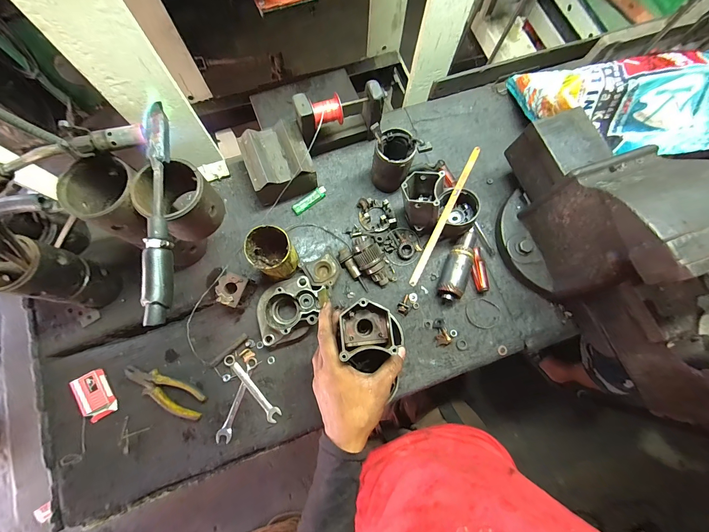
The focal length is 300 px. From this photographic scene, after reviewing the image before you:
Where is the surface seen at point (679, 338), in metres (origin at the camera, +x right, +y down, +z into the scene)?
(0.456, 0.102, 0.417)

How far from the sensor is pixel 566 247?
0.51 meters

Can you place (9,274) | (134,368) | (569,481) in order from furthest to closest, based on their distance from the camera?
(569,481)
(134,368)
(9,274)

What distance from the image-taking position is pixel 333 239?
0.61 m

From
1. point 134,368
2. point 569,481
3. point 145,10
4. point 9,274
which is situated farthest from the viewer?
point 569,481

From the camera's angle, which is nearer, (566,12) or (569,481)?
(566,12)

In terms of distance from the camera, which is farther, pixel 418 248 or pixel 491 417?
pixel 491 417

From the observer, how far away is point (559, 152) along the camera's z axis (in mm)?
507

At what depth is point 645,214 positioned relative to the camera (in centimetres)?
36.1

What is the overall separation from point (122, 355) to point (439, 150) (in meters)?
0.77

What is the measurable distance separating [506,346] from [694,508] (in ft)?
4.96

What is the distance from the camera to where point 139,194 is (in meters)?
0.39

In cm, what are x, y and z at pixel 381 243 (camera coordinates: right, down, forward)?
(5.5, -4.5, 59.8)

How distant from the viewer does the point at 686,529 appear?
3.889 ft

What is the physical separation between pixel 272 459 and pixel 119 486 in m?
0.90

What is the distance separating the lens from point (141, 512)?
1.16 m

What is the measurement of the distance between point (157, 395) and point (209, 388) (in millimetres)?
85

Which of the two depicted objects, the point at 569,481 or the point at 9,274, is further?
the point at 569,481

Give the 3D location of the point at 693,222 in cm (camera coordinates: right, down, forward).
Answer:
(39.8, -5.1, 35.0)

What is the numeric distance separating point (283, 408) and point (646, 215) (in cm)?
60.5

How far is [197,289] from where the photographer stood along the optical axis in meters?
0.58

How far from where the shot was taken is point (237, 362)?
0.55 m

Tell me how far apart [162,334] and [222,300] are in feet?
0.51
